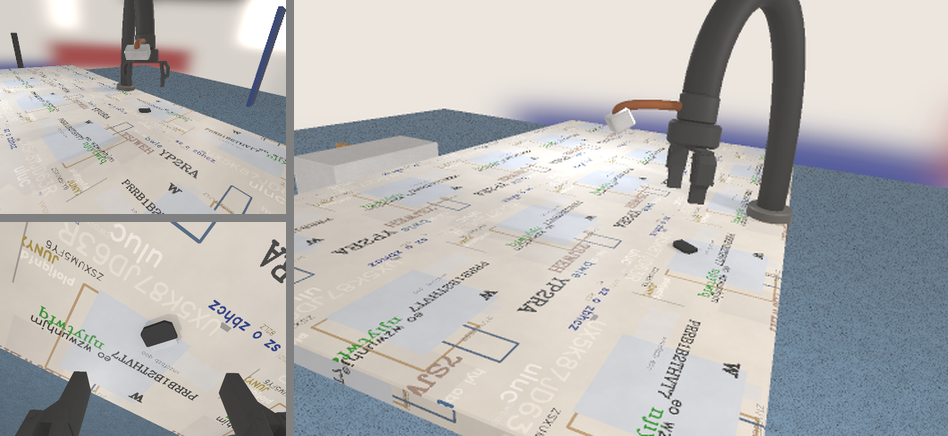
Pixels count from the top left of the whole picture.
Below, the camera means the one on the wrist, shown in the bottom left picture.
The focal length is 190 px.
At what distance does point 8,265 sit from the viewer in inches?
7.85

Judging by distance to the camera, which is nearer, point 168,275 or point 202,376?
point 168,275

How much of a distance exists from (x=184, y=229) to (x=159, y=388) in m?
0.205

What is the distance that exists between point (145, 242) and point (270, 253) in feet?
0.371

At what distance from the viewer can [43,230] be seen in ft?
0.583

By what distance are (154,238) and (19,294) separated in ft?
0.542

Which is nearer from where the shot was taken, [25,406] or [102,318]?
[102,318]

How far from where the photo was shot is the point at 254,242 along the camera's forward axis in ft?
0.540

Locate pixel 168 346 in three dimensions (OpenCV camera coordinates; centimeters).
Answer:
(3.0, 2.1, 22.3)

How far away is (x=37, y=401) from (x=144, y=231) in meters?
1.890

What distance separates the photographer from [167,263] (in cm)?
18.1

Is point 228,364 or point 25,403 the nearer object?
point 228,364

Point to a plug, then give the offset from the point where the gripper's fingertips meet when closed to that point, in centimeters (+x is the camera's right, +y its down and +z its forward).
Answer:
(159, 335), offset (1.0, -3.1, 8.0)

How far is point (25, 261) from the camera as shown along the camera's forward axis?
195 millimetres

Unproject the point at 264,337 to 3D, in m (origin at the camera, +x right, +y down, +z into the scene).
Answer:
(0.137, 0.009, 0.210)

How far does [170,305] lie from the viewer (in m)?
0.203

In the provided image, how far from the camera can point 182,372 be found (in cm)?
25.0

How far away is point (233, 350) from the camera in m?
0.224
